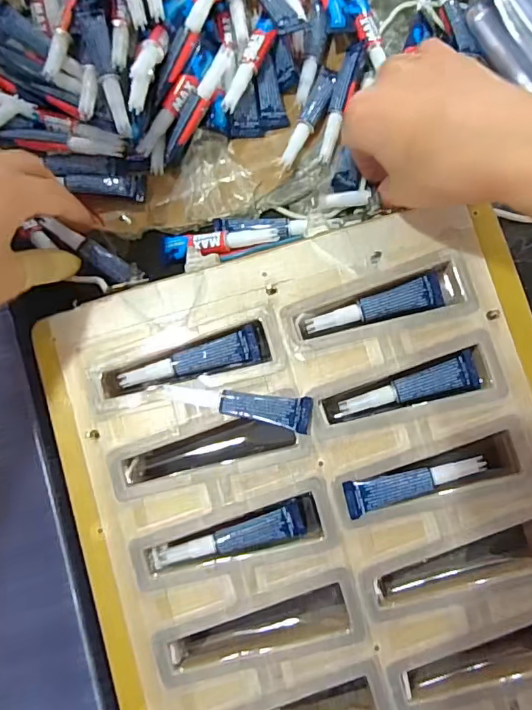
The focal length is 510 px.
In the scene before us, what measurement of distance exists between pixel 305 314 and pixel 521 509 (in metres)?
0.159

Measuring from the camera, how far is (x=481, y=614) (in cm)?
26.2

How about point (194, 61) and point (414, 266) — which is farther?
point (194, 61)

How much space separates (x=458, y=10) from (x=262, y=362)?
26.2 cm

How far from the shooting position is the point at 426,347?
0.276 metres

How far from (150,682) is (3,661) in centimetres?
9.4

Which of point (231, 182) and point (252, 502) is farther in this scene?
point (231, 182)

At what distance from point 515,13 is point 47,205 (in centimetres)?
30.4

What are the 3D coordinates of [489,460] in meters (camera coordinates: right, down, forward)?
(0.126, 0.058, 0.271)

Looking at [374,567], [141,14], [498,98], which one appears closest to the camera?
[498,98]

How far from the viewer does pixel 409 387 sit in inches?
10.91

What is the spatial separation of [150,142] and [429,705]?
36.4 centimetres

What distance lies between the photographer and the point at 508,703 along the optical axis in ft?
0.843

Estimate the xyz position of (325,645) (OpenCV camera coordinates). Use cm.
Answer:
(3.4, 15.4, 27.0)

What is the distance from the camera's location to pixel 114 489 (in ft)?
0.951

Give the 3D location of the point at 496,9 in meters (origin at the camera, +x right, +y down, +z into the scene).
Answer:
(0.148, -0.220, 0.304)

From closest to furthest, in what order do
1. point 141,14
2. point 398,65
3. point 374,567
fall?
point 398,65, point 374,567, point 141,14

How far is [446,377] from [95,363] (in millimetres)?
198

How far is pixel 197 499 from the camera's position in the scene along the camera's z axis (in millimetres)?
283

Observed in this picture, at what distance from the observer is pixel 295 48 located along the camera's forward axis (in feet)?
1.099

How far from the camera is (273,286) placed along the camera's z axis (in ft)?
0.948

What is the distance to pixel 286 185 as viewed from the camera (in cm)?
32.9

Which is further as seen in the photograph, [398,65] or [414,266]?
[414,266]
